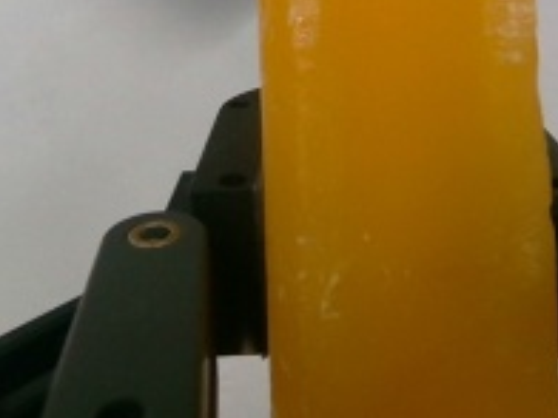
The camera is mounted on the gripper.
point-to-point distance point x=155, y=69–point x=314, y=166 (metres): 0.19
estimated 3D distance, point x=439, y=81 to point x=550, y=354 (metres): 0.04
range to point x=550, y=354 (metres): 0.07
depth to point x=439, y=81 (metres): 0.07
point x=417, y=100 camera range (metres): 0.07
